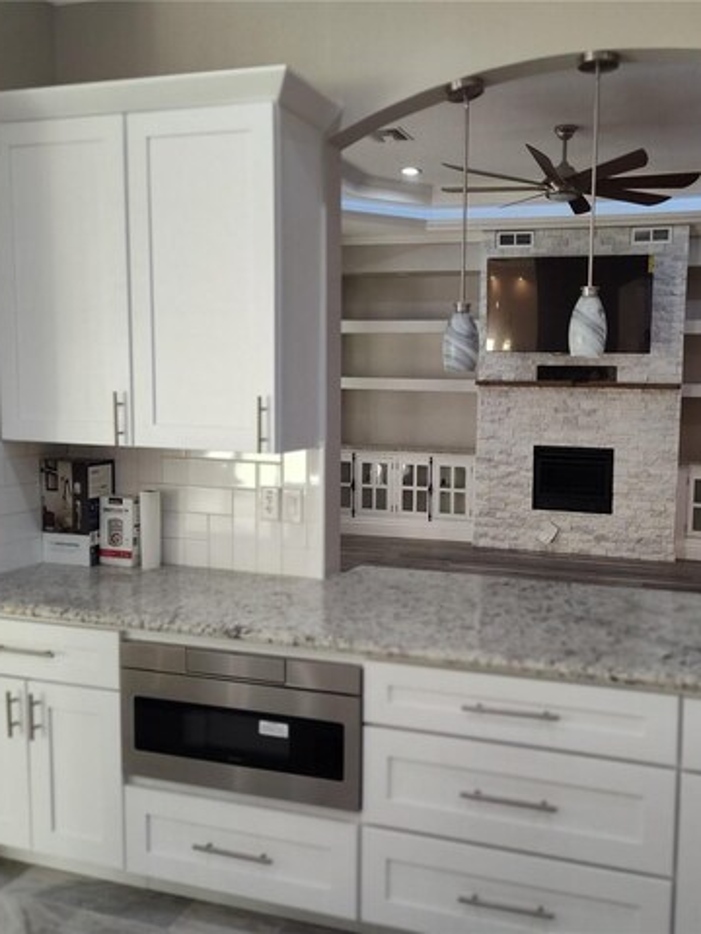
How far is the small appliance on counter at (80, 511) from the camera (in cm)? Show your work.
Edges: (77, 457), (77, 565)
Actual size ≈ 36.6 cm
Size in the image = 565 − 457 = 108 px
Focal length ≈ 820 px
Distance from the camera = focal length × actual size / size in the image = 820 × 36.6 / 108 = 277.9 cm
